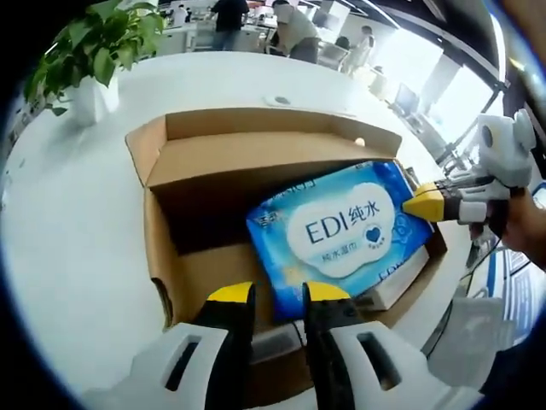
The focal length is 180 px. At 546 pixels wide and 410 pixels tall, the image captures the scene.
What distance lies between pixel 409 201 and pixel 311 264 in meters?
0.12

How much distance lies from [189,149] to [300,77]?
59.5cm

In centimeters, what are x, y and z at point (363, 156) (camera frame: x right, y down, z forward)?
(9.7, -5.4, 18.8)

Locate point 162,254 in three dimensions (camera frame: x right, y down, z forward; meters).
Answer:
(-0.075, 0.033, 0.094)

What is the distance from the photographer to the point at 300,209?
0.507 ft

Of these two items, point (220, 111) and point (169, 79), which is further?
point (169, 79)

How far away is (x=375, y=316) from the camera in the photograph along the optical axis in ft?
0.41

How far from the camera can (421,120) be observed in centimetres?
160.9

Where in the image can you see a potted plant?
[103, 43]

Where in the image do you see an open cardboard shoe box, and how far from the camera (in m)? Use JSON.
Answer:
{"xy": [213, 157], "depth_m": 0.147}

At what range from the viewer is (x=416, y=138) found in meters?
0.63

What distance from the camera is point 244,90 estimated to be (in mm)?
381

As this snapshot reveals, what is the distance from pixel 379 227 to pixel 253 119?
226 mm

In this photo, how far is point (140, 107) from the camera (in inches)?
10.47

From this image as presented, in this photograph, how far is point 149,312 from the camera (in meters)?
0.12

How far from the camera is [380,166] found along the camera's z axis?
165 millimetres

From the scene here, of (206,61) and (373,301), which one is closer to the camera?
(373,301)

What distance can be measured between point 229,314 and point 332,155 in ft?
0.55

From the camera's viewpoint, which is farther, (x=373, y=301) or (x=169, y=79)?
(x=169, y=79)
